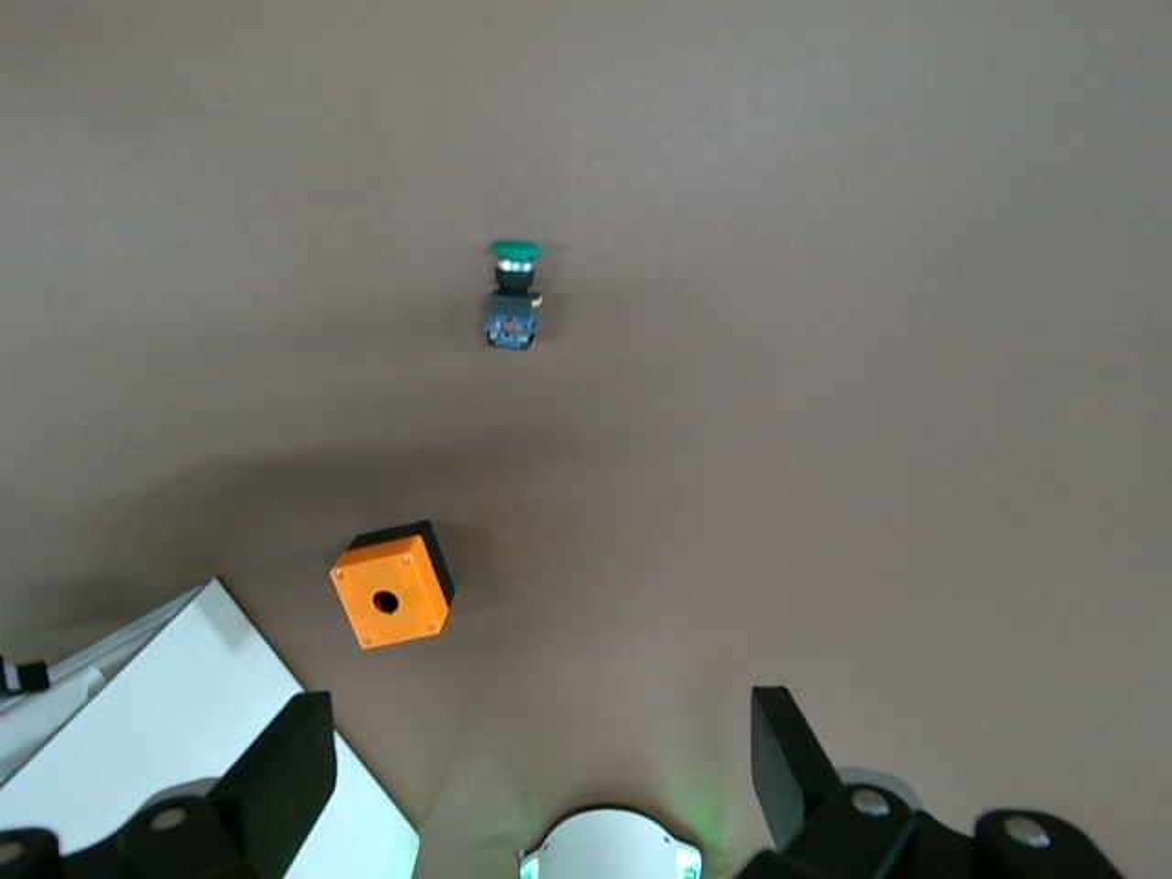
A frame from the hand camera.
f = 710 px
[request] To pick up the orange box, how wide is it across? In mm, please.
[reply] 90 mm
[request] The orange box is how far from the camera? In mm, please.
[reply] 575 mm
